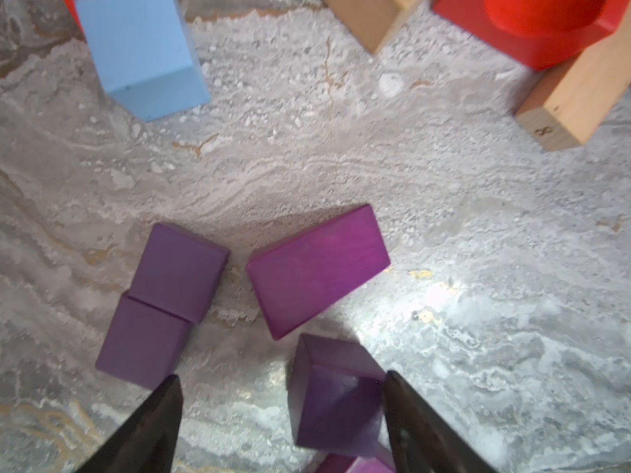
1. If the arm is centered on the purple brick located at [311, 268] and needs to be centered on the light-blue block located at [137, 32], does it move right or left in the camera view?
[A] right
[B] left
B
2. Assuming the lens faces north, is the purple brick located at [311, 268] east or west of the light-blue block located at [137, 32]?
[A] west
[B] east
B
